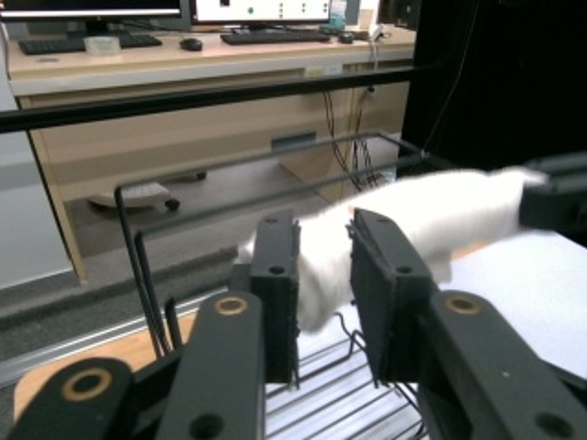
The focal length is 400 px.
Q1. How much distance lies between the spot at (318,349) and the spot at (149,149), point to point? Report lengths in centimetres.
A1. 110.9 centimetres

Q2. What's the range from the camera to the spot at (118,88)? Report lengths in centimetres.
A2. 117.2 centimetres

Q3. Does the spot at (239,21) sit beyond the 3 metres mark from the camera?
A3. no

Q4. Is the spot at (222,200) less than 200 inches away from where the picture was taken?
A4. yes

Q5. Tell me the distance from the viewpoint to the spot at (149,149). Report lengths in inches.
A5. 53.3 inches

